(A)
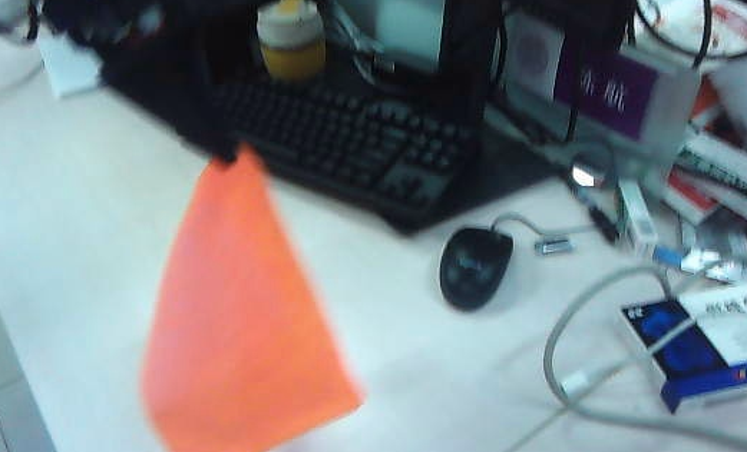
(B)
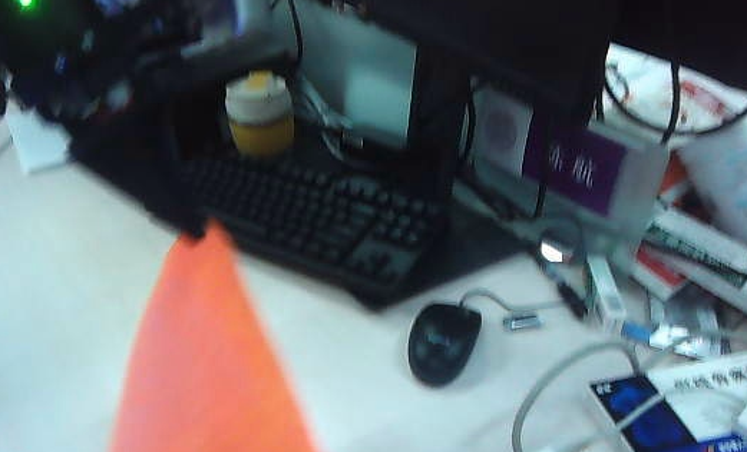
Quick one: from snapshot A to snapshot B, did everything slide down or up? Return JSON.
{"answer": "down"}
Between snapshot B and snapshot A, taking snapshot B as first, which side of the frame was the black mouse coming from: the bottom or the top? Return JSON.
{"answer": "the bottom"}
